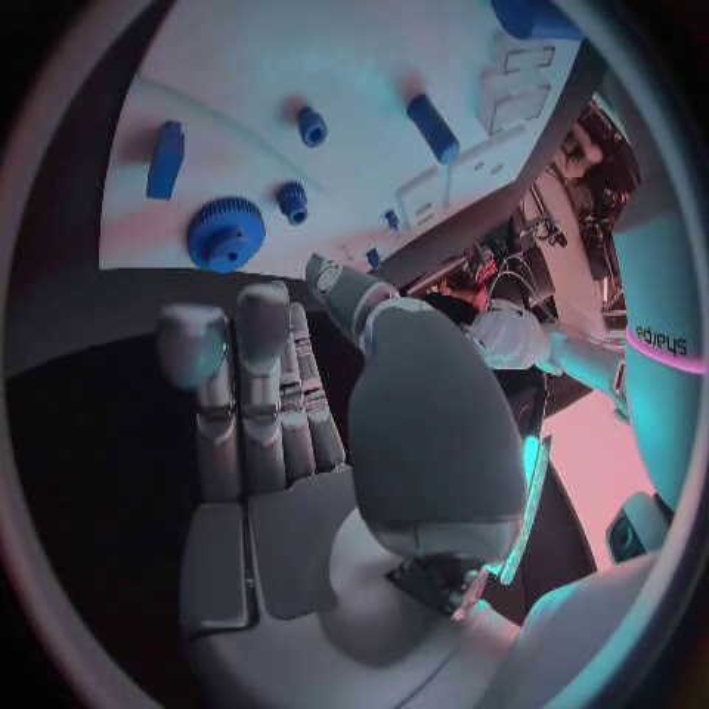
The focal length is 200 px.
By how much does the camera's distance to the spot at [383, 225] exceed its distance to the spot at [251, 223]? 12.0 cm.
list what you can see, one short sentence A grey robot hand, a white board with blue parts on it, a second robot hand, and a teal-lit robot body with cables and clutter behind.
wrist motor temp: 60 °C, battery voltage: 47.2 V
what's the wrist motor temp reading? The wrist motor temp is 60 °C.
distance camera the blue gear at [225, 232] 11.6 cm.
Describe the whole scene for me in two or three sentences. A grey multi-fingered robot hand is open in front of a white surface that has several blue parts on it. To the right there's a robot body lit in teal with a pink glowing stripe, and another robot hand near it. The background has a dark floor and a cluttered area with cables.
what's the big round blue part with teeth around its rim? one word Gear
